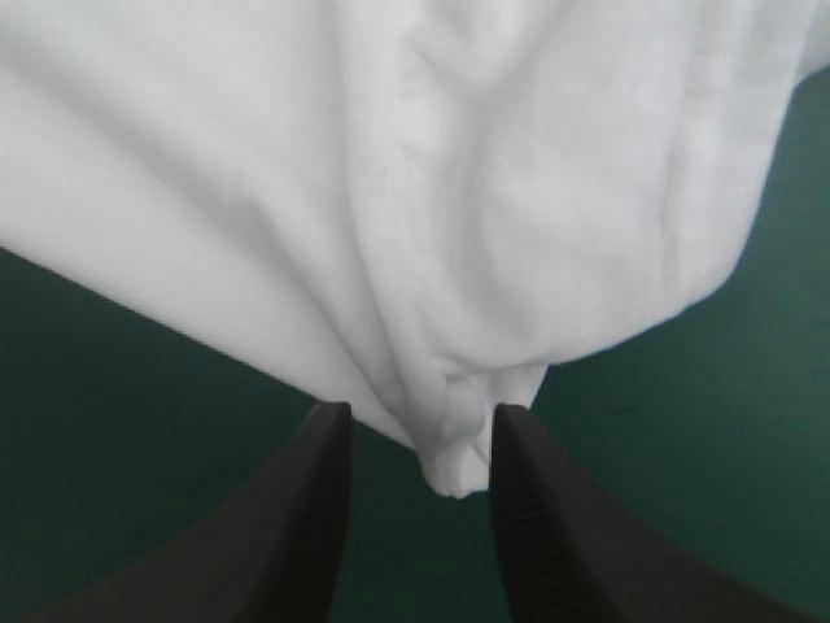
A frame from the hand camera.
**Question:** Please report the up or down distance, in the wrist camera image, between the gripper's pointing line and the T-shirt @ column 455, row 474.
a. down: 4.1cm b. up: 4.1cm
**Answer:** a

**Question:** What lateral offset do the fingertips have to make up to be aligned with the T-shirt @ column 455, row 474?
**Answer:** Right: 1.0cm

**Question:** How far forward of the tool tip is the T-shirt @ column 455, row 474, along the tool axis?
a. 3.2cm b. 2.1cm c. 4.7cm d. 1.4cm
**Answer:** c

